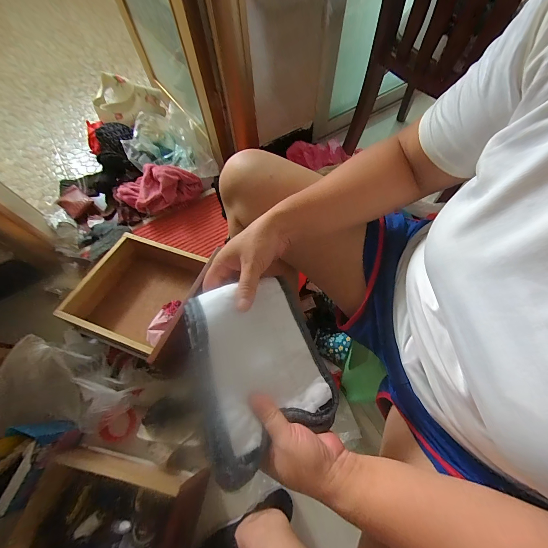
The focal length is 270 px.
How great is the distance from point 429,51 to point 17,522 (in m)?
1.29

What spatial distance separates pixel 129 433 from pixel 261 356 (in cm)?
55.1

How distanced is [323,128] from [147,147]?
64.7 cm

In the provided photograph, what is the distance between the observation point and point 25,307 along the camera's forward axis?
0.83m

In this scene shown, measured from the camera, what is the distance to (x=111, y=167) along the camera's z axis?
3.201 ft

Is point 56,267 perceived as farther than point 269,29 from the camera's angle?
Yes

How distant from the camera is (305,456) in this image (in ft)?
0.85

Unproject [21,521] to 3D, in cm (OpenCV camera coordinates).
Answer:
(-50.4, 49.5, 58.4)

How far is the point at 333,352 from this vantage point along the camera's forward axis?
0.68m

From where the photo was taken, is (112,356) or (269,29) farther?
(112,356)

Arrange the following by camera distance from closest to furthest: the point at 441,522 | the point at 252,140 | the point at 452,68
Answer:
the point at 441,522, the point at 452,68, the point at 252,140

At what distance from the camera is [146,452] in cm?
64.0

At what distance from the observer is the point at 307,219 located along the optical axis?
13.31 inches

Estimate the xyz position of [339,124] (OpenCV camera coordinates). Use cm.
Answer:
(25.6, -58.0, 102.5)

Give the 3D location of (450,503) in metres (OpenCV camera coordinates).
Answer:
(0.153, 0.197, 0.234)

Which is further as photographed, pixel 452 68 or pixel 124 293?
pixel 124 293

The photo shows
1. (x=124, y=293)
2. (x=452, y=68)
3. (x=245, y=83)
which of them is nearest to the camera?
(x=452, y=68)

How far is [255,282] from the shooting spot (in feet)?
1.02

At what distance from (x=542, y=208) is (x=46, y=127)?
166.6cm

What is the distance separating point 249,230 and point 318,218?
90mm

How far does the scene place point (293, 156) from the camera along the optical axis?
82.9cm

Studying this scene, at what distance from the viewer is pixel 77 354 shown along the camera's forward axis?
67.3 cm

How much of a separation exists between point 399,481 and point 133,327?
2.237 feet
